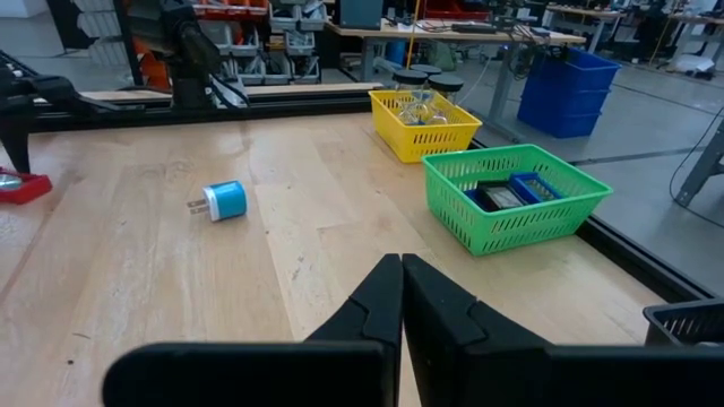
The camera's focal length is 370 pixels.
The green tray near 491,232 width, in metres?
0.167 metres
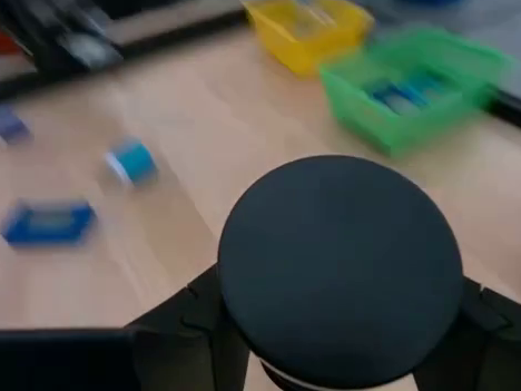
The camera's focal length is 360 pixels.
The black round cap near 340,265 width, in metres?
0.044 metres
